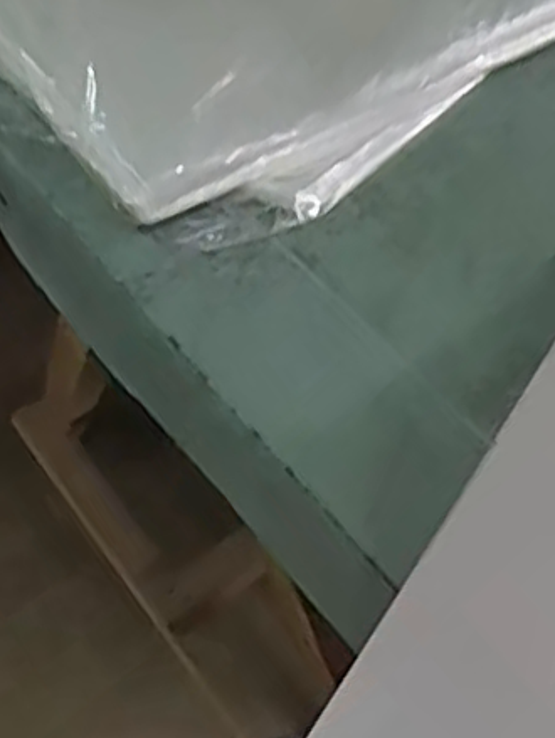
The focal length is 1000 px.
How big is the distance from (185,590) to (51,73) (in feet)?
2.172

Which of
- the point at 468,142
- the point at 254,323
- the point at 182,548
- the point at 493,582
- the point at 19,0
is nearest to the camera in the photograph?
the point at 493,582

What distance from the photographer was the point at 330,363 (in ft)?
1.318

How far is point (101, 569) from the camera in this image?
1.187 m

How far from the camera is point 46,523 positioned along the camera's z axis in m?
1.217

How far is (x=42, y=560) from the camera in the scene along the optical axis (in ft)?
3.955

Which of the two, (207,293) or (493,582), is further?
(207,293)

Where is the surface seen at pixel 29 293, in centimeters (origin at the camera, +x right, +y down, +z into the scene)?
(-32.7, -10.0, 130.2)

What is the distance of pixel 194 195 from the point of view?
0.435m

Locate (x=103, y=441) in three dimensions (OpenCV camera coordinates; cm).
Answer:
(-18.0, 7.4, 102.7)

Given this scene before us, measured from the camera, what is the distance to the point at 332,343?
0.407 meters

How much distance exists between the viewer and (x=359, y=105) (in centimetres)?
46.6

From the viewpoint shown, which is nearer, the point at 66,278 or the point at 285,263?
the point at 285,263

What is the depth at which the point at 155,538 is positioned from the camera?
1.028m

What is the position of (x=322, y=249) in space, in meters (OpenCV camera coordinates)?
(0.019, -0.052, 0.433)

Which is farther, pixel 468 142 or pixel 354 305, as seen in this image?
pixel 468 142

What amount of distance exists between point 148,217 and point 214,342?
6.5cm

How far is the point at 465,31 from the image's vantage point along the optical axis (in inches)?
19.58

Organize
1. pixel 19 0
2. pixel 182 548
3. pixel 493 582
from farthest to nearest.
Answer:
pixel 182 548 > pixel 19 0 > pixel 493 582

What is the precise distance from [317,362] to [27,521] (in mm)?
913

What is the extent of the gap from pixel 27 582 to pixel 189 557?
0.275 m

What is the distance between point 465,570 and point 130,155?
0.256 meters

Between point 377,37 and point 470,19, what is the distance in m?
0.050
